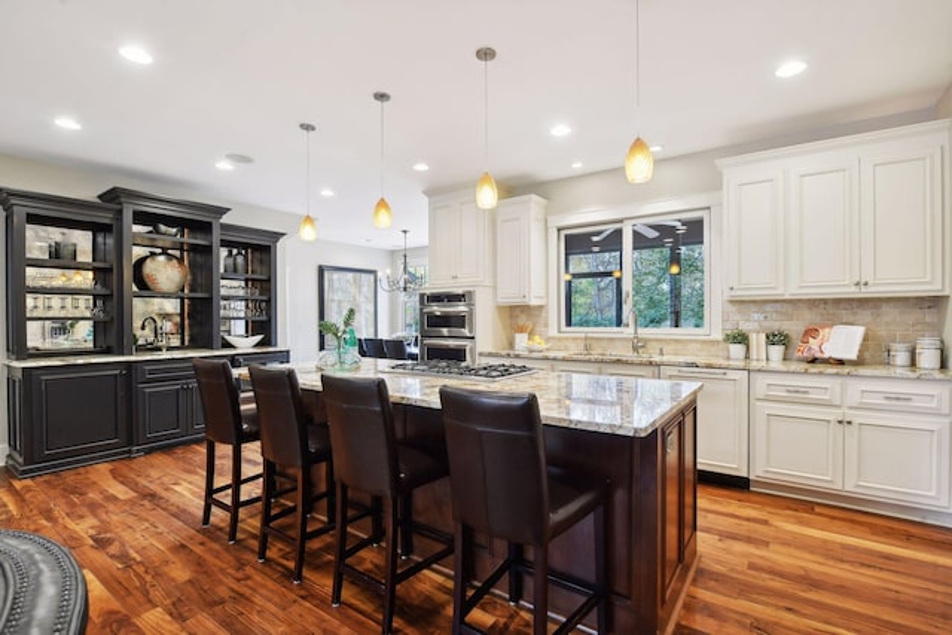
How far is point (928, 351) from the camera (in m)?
3.17
